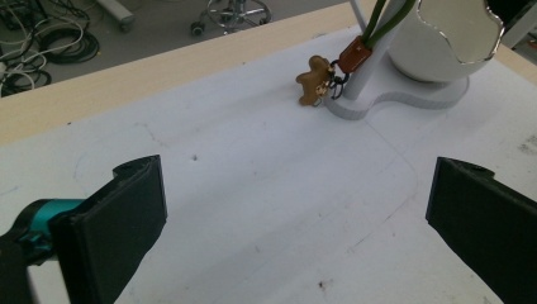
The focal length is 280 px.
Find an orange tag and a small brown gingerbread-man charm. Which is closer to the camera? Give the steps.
Orange tag: pixel (356, 53), depth ≈ 27.0 cm
Small brown gingerbread-man charm: pixel (314, 79), depth ≈ 31.1 cm
Compare the depths: 27.0 < 31.1
Answer: orange tag
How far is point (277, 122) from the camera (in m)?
0.30
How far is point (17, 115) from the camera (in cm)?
26.6
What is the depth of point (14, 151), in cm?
23.3
